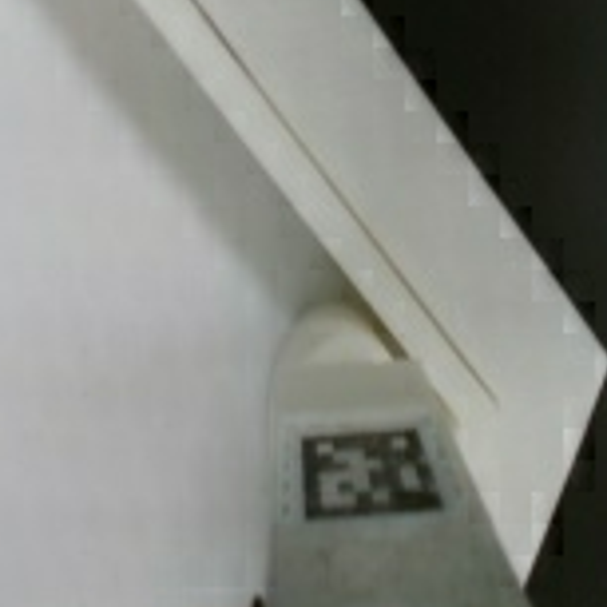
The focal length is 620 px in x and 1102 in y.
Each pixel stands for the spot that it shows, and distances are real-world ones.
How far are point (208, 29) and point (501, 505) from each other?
0.09m

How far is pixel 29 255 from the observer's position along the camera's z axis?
0.499ft

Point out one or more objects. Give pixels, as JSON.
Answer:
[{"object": "leg", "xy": [390, 485]}]

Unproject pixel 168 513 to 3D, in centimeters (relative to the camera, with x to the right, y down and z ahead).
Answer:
(-3.4, 3.0, 16.1)

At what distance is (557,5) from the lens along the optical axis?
0.16 meters

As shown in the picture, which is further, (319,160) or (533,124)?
(533,124)

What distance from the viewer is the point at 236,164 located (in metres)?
0.15

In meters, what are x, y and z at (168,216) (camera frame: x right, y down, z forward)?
(-0.032, -0.012, 0.155)

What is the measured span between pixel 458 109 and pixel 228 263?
63 millimetres

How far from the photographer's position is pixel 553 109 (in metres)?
0.16

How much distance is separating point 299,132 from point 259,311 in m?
0.04

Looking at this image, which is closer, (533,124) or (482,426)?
(482,426)

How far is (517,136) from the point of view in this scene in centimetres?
16.4

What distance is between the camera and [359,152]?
131 millimetres

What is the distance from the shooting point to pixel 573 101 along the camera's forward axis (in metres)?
0.17

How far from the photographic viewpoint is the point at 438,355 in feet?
0.45
